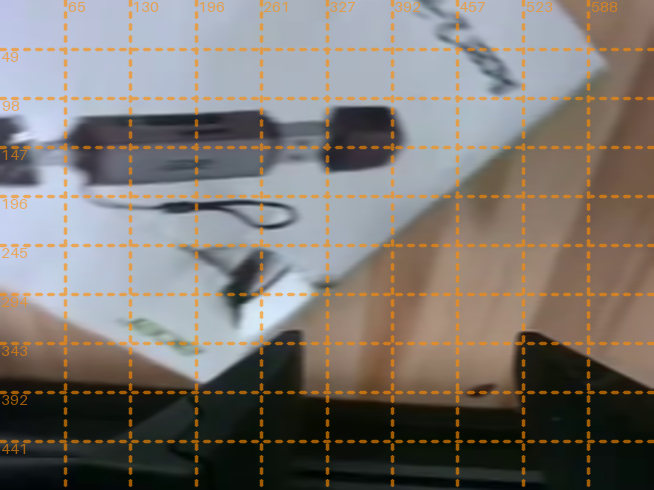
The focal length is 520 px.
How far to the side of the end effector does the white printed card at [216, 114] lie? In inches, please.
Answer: left by 1.6
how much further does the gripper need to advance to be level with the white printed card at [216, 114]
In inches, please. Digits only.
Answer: 0.5
